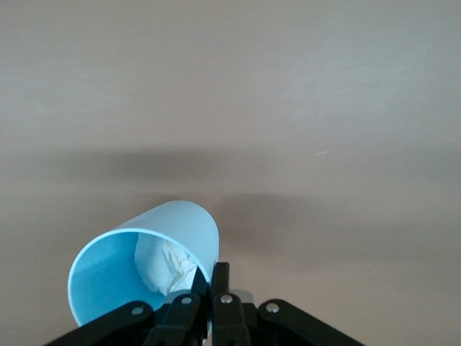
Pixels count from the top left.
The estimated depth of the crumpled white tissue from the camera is 19.8cm.
